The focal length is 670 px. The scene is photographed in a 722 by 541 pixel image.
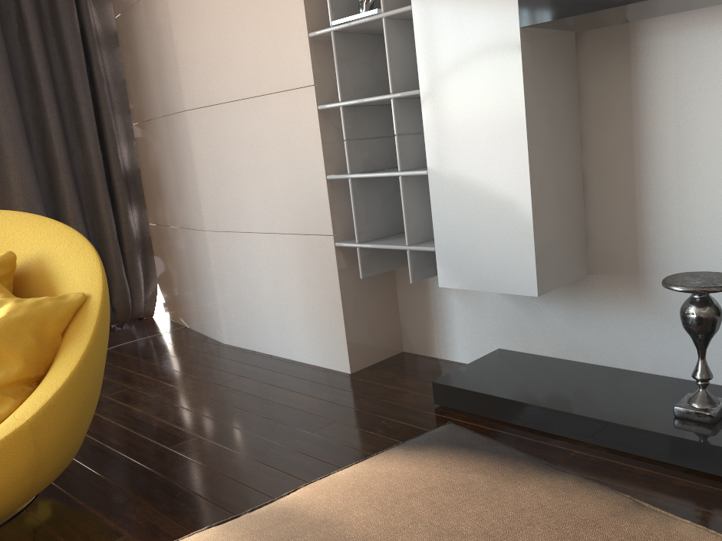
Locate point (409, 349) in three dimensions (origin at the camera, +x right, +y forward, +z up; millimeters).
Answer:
(258, 3593, -423)

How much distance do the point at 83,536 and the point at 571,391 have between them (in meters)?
1.73

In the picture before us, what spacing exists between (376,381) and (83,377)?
1.39 meters

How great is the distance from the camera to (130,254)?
16.1 feet

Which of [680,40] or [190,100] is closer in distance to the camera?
[680,40]

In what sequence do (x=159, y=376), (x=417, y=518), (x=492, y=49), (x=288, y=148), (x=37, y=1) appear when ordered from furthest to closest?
(x=37, y=1), (x=159, y=376), (x=288, y=148), (x=492, y=49), (x=417, y=518)

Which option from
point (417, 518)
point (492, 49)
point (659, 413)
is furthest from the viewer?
point (492, 49)

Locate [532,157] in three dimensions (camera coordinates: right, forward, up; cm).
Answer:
(61, 238, 41)

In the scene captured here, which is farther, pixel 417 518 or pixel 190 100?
pixel 190 100

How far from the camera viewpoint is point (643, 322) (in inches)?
101

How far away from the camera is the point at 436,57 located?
2570mm

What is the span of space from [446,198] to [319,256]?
0.90 meters

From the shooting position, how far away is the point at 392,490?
53.9 inches

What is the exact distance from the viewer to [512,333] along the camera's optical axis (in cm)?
306

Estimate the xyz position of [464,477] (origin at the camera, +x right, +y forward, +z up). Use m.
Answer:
(0.21, 1.39, -0.43)

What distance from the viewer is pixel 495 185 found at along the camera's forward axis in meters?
2.49

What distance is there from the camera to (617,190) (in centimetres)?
253

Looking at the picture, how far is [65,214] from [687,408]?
3.94 meters

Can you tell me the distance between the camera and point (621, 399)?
2.38 m

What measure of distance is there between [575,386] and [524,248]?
591mm

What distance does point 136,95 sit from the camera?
4649 millimetres

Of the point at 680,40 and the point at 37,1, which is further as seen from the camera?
the point at 37,1

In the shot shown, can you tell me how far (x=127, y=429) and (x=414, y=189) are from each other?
1.63 metres
